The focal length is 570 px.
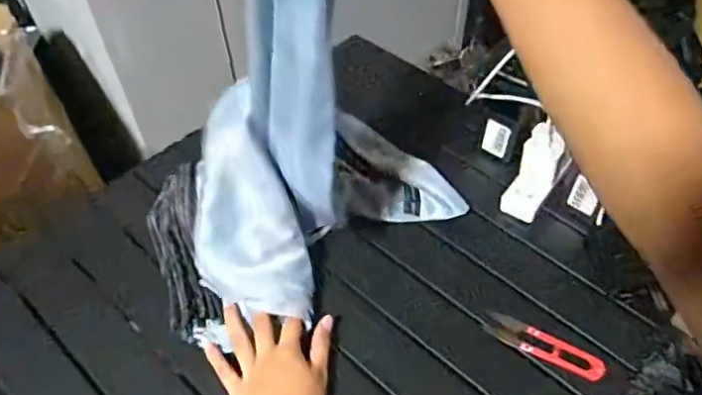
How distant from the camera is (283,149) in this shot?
53.0 cm

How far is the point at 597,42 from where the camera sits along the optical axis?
28.1cm

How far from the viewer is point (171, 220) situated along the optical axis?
61.9 centimetres

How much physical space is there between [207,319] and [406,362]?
19.7cm

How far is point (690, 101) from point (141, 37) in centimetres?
71.2

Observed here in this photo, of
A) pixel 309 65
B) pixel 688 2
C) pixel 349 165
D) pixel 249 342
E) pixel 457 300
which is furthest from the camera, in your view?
pixel 688 2

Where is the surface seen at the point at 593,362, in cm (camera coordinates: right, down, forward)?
(23.3, 15.9, 53.4)

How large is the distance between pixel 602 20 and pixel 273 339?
0.400m

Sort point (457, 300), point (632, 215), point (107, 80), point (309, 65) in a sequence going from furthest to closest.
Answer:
point (107, 80)
point (457, 300)
point (309, 65)
point (632, 215)

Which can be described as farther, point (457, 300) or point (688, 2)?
point (688, 2)

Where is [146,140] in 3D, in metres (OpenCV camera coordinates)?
(-0.327, -0.092, 0.931)

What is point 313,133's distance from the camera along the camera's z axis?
0.460 m

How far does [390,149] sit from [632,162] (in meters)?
0.430

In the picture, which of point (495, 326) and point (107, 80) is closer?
point (495, 326)

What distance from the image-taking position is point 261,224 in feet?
1.888

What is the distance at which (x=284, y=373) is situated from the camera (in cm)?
49.9

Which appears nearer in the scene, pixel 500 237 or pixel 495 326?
pixel 495 326

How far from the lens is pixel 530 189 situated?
0.653 meters

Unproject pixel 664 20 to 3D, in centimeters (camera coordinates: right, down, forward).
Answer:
(68.2, -38.6, 118.6)

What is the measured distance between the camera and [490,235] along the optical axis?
0.662 m

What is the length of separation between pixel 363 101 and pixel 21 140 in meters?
0.454

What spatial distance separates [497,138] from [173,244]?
39.9 cm

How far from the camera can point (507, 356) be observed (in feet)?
1.801
